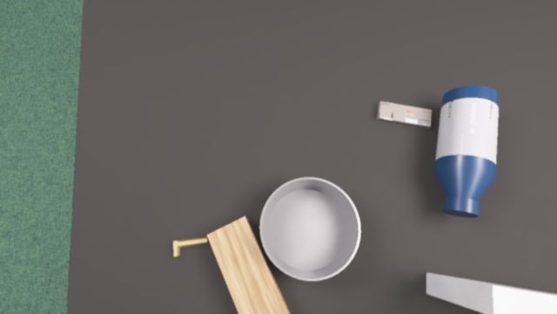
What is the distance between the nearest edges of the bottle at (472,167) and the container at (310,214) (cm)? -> Roughly 9.0 centimeters
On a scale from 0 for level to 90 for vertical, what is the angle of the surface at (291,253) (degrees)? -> Roughly 0 degrees
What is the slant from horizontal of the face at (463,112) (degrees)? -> Roughly 39 degrees
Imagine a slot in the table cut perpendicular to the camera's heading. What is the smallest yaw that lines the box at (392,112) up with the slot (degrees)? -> Roughly 11 degrees
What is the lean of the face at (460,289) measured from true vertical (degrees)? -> Roughly 0 degrees
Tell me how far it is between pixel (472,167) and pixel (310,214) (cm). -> Roughly 16.2 centimeters
